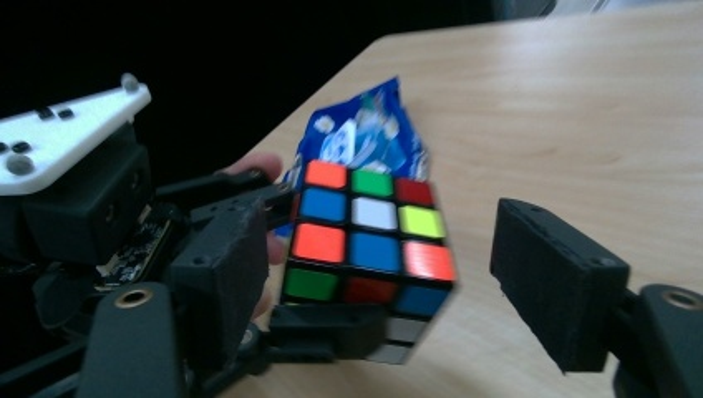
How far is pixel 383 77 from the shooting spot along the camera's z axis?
0.52 m

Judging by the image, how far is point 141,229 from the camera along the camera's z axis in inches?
5.90

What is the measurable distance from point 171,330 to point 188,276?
0.01 meters

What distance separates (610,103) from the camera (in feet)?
0.99

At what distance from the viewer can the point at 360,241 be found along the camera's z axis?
124 mm

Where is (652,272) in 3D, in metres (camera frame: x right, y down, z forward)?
(0.168, 0.040, 0.198)

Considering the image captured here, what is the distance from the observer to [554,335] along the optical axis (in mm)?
77

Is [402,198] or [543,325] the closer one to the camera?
[543,325]

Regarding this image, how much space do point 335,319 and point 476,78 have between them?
380mm

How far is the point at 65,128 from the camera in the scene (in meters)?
0.12

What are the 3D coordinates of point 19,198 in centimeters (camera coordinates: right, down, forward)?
(-10.1, -0.1, 10.9)

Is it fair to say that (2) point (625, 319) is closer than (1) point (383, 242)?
Yes

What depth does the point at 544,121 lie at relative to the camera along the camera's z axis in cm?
31.9

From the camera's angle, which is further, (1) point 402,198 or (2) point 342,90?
(2) point 342,90

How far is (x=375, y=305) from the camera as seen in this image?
0.12m

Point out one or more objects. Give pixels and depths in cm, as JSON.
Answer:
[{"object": "blue packet", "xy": [365, 136], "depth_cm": 34.7}, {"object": "cube", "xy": [365, 241], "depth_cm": 12.5}]

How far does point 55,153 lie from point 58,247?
0.04 meters

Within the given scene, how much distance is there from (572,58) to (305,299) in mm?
391
